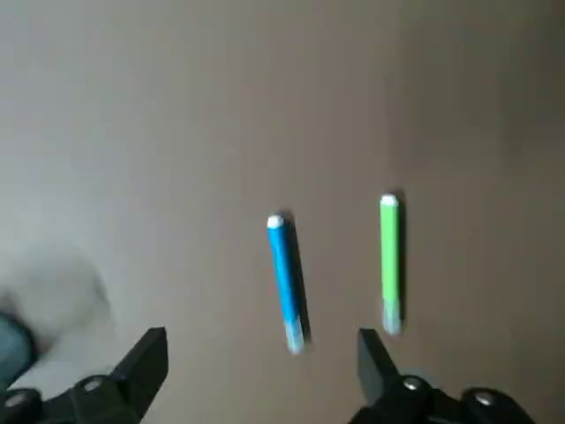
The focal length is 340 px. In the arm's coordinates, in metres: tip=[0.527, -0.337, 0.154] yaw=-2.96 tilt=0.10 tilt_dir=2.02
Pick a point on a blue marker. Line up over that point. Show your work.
Blue marker: at (277, 229)
Where the gripper would land: (269, 242)
Gap right in the picture ≈ 0.007 m
Gap up in the picture ≈ 0.013 m
Picture right, in the arm's axes = (cos(yaw), sin(yaw)) = (cos(-2.96), sin(-2.96)) = (-0.984, -0.181)
Picture up, in the arm's axes = (-sin(yaw), cos(yaw)) = (0.181, -0.984)
Move = gap right · picture right + gap up · picture up = 0.007 · (-0.984, -0.181) + 0.013 · (0.181, -0.984) = (-0.005, -0.014) m
Goal = tip + move = (0.527, -0.337) + (-0.005, -0.014) = (0.522, -0.351) m
Length of the move = √((-0.005)² + (-0.014)²) = 0.015 m
Lined up before moving (within 0.02 m)? 0.015 < 0.02, so yes
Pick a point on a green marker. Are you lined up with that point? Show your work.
Green marker: at (389, 202)
Where the gripper would land: (269, 242)
Gap right in the picture ≈ 0.103 m
Gap up in the picture ≈ 0.033 m
Picture right, in the arm's axes = (cos(yaw), sin(yaw)) = (cos(-2.96), sin(-2.96)) = (-0.984, -0.181)
Picture up, in the arm's axes = (-sin(yaw), cos(yaw)) = (0.181, -0.984)
Move = gap right · picture right + gap up · picture up = 0.103 · (-0.984, -0.181) + 0.033 · (0.181, -0.984) = (-0.095, -0.051) m
Goal = tip + move = (0.527, -0.337) + (-0.095, -0.051) = (0.432, -0.388) m
Length of the move = √((-0.095)² + (-0.051)²) = 0.108 m
Lined up (within 0.02 m)? 0.108 ≥ 0.02, so no
